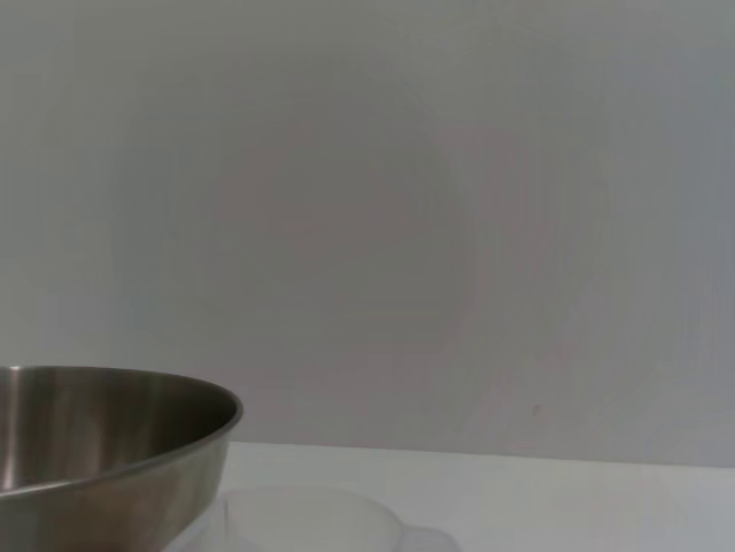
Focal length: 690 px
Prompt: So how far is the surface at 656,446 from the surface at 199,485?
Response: 40.2 cm

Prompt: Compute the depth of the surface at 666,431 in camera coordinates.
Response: 54.0 cm

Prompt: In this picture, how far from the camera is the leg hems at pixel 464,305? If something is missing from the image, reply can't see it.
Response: can't see it

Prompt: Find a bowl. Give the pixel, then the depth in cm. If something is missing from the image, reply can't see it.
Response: 103,454, 36.5 cm

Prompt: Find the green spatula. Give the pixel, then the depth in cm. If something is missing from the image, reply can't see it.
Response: can't see it

